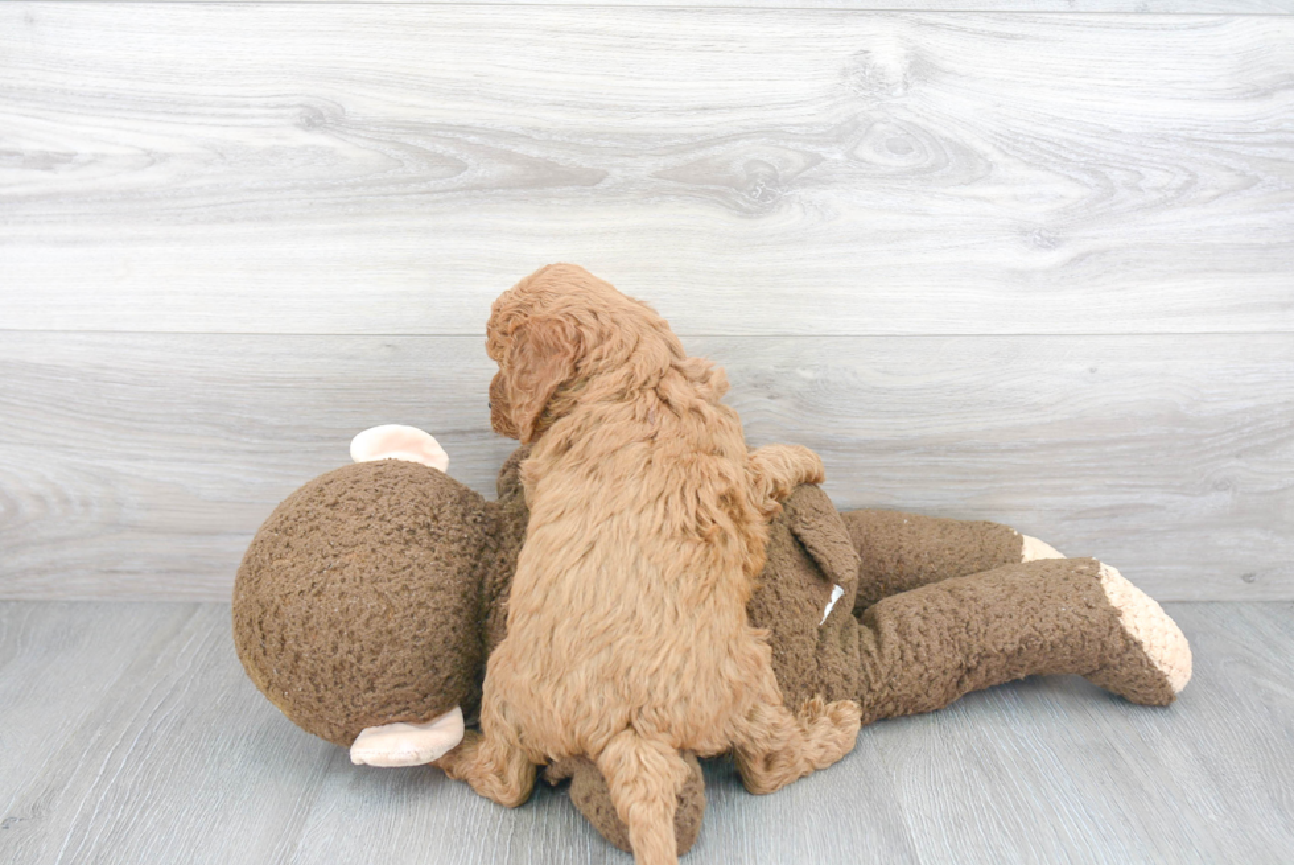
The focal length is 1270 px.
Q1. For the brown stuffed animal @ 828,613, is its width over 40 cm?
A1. no

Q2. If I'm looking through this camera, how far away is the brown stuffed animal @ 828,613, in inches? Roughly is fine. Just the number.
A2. 33

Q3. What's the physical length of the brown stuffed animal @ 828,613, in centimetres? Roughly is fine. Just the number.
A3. 61

